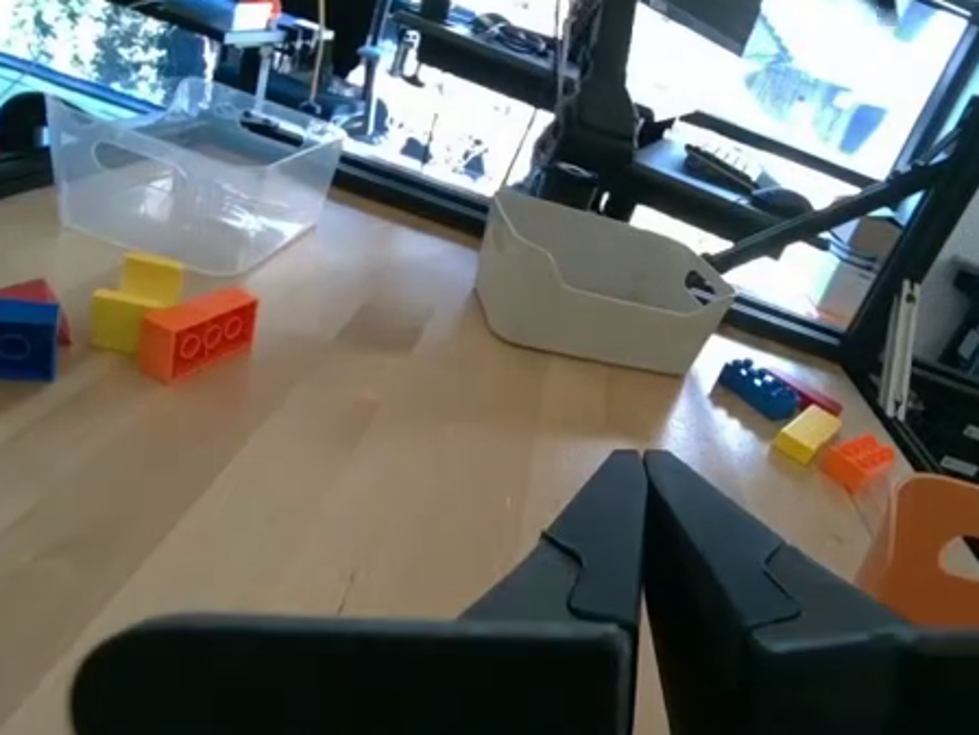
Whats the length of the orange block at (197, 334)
0.068 m.

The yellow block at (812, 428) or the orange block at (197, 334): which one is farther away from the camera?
The yellow block.

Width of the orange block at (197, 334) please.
0.036 m.

